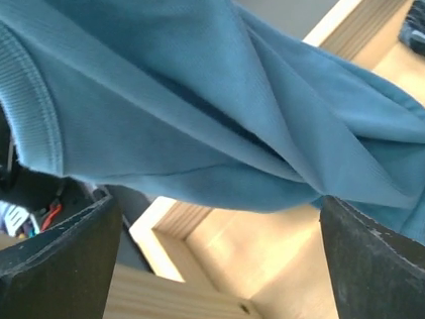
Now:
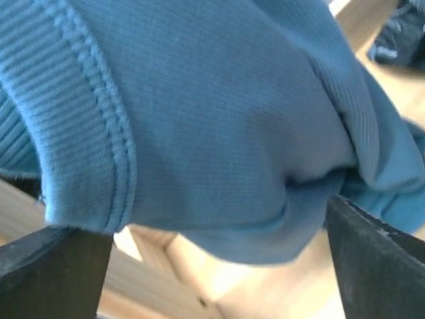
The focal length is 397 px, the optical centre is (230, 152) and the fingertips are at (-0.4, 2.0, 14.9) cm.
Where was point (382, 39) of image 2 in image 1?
[414, 17]
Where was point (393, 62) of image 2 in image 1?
out of view
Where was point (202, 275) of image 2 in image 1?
[232, 269]
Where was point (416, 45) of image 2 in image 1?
out of view
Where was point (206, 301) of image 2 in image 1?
[246, 305]
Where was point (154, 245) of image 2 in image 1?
[176, 239]
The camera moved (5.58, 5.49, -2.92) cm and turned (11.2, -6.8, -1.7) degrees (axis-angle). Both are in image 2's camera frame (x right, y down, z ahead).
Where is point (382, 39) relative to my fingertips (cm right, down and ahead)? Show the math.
Same point in image 1: (414, 17)
Lens distortion: small
Corrected for the turn = (414, 17) rotated by (-11.2, 6.8, 1.7) degrees = (468, 100)
Disparity in x = 468 − 382 = 86 px
Pixels from centre = 468 − 230 = 238 px
Depth = (focal length × move right − pixels from centre × move ahead) ÷ disparity = (397 × 5.58 − 238 × (-2.92)) ÷ 86 = (2215.26 − (-694.96)) ÷ 86 = 2910.22 ÷ 86 = 33.8 cm
Right of the camera = (x − centre x) × depth ÷ focal length = (382 − 230) × 33.8 ÷ 397 = 12.9 cm
Down from the camera = (y − centre y) × depth ÷ focal length = (39 − 152) × 33.8 ÷ 397 = -9.6 cm
Offset = (right, down, depth) − fingertips = (12.9, -9.6, 33.8) − (-0.4, 2.0, 14.9) = (13.3, -11.6, 18.9) cm
Is that point where the fingertips would close? no
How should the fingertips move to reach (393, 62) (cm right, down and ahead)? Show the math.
Same point in image 1: out of view, so can't triangulate
Depth by eye ≈ 31.3 cm
Right of the camera ≈ 13.0 cm
Down from the camera ≈ -7.2 cm
Offset = (right, down, depth) − fingertips = (13.0, -7.2, 31.3) − (-0.4, 2.0, 14.9) = (13.4, -9.2, 16.4) cm
Is that point where the fingertips would close? no
